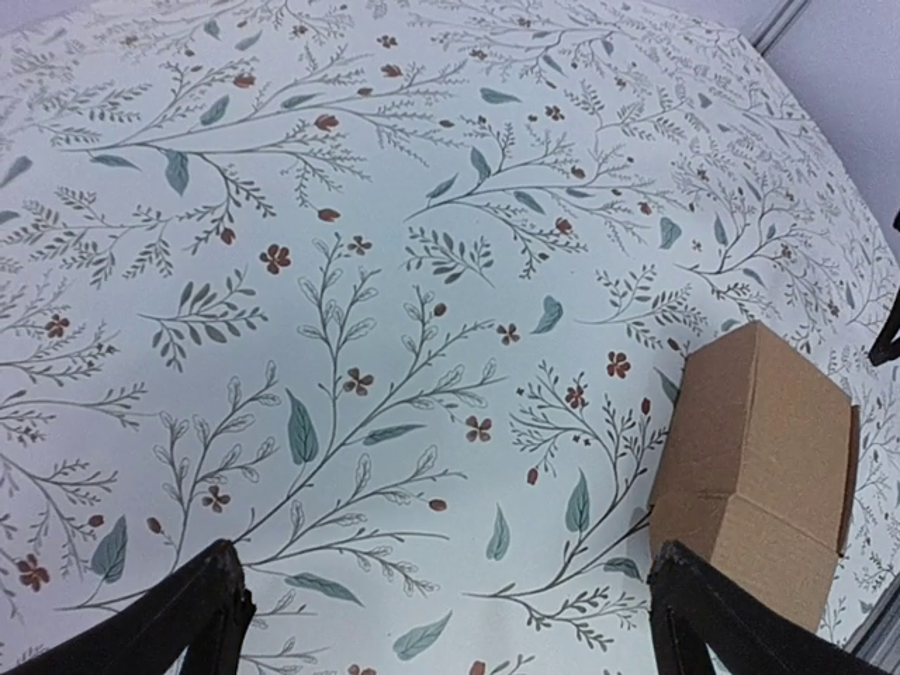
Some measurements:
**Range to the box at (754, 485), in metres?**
approx. 0.18 meters

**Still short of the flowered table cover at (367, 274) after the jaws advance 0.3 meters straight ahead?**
no

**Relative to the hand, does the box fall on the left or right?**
right

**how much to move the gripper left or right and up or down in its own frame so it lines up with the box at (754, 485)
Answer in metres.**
0.14 meters right and 0.06 meters down

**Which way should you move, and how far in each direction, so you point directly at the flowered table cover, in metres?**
0.04 meters left and 0.01 meters up

